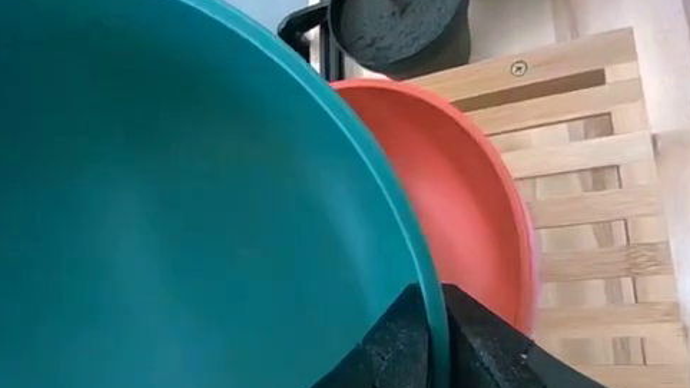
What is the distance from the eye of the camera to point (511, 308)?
15.3cm

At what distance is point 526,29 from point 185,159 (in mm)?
390

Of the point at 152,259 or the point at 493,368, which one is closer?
the point at 493,368

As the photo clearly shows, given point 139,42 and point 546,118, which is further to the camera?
point 546,118

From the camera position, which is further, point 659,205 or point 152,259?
point 659,205

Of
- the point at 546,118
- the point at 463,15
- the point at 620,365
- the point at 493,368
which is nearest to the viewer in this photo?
the point at 493,368

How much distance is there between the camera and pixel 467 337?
0.074 m

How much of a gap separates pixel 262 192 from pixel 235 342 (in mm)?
47

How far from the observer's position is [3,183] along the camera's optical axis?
0.134 metres

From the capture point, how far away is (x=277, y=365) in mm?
130

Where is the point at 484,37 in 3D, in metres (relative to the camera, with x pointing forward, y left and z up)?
(0.443, -0.134, 0.149)

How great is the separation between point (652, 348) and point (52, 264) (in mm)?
230

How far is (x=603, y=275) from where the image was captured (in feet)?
0.667

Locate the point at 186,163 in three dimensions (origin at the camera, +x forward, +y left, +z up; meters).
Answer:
(0.129, 0.042, 0.008)

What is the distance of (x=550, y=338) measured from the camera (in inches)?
8.19

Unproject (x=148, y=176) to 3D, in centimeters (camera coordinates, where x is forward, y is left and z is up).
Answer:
(13.4, 5.4, 0.4)

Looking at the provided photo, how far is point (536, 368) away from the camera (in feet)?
0.204

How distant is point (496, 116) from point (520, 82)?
2.2cm

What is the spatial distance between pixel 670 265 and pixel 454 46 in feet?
0.839

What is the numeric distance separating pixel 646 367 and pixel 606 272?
4.4 centimetres

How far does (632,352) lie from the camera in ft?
0.626

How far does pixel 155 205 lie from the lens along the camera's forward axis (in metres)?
0.136

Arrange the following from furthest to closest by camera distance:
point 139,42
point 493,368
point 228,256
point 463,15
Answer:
point 463,15 → point 228,256 → point 139,42 → point 493,368
